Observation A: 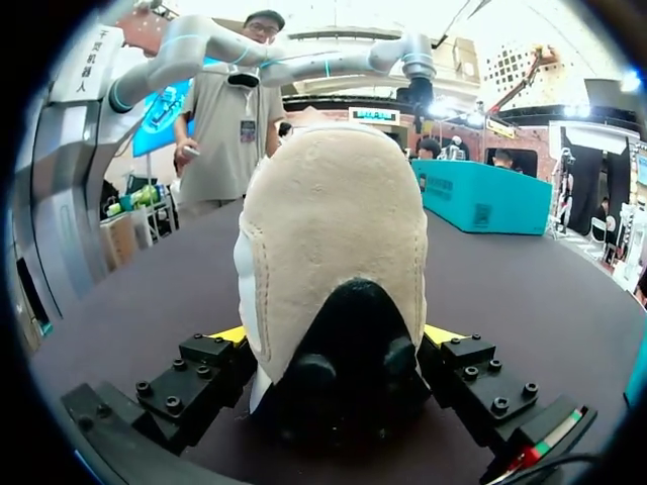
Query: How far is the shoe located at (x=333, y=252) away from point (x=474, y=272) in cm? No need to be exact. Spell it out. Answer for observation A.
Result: twenty-four centimetres
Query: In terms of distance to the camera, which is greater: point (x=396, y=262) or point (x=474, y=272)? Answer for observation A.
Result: point (x=474, y=272)
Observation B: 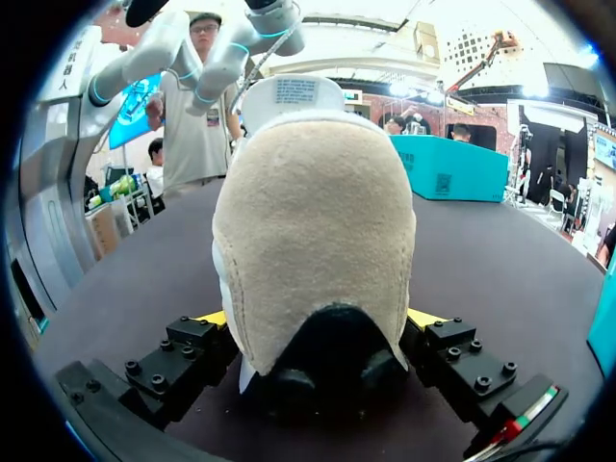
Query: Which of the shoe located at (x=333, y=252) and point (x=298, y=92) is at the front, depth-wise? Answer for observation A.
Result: the shoe located at (x=333, y=252)
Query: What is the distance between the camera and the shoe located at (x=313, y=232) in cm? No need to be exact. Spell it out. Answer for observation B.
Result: five centimetres
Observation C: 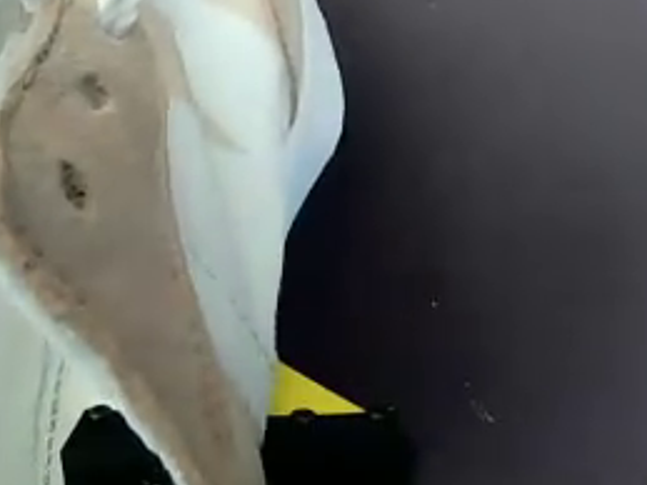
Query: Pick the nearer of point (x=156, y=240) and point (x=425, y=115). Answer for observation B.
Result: point (x=156, y=240)
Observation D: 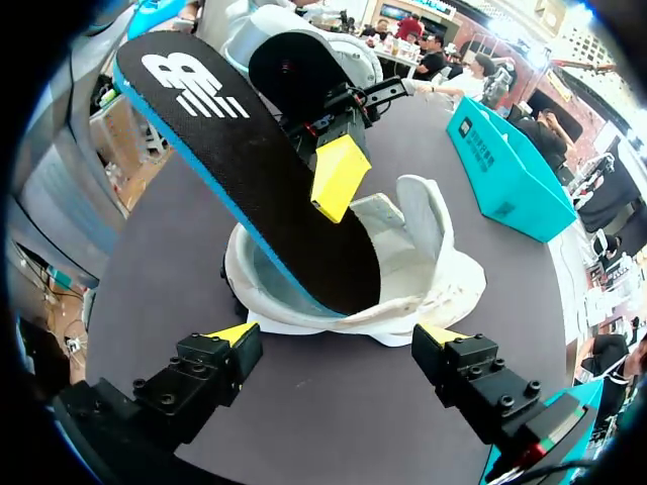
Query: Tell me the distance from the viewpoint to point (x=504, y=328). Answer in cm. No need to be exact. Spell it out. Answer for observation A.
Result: thirteen centimetres
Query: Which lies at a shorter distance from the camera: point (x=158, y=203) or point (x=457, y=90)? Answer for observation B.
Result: point (x=158, y=203)
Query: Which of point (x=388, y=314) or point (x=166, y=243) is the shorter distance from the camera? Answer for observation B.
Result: point (x=388, y=314)
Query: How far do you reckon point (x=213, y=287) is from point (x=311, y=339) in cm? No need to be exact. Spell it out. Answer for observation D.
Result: thirteen centimetres
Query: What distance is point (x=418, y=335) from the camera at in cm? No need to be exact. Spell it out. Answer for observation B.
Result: seven centimetres
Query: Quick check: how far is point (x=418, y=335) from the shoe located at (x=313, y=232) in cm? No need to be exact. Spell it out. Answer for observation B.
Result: seven centimetres
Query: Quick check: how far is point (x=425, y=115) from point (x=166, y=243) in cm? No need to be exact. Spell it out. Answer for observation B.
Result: seven hundred fourteen centimetres
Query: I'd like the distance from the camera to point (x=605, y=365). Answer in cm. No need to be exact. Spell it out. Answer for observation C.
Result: seventeen centimetres
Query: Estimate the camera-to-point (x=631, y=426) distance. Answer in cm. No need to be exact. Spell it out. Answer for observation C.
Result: sixteen centimetres
